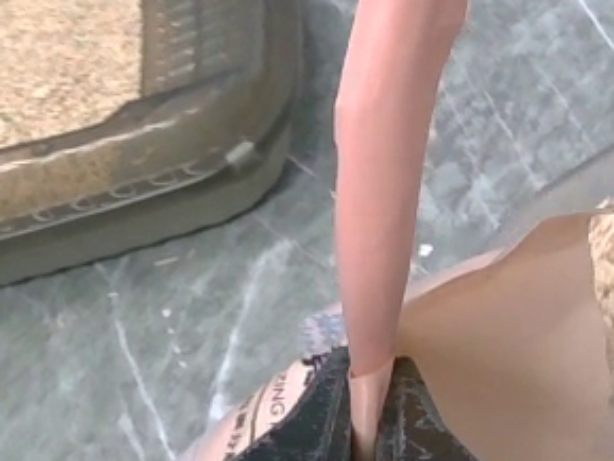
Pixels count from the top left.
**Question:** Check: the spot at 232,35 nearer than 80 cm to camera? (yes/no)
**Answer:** Yes

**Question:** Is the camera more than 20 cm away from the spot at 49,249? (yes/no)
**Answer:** Yes

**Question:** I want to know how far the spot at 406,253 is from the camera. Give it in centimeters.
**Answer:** 11.3

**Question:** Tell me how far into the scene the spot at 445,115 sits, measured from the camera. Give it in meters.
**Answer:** 0.438

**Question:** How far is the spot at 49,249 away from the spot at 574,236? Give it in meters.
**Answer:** 0.300

